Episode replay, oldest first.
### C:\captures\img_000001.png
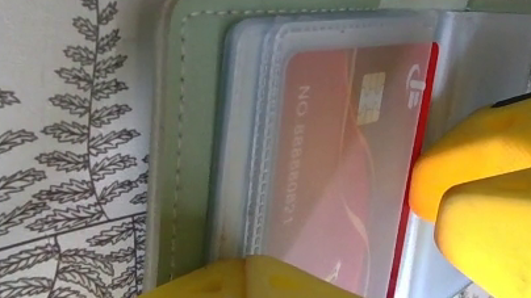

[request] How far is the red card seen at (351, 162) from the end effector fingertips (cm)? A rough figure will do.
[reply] 3
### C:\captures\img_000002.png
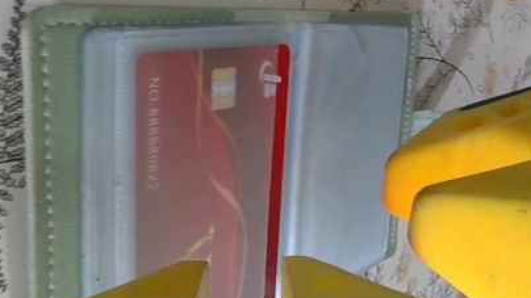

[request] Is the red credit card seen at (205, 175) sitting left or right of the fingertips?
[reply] left
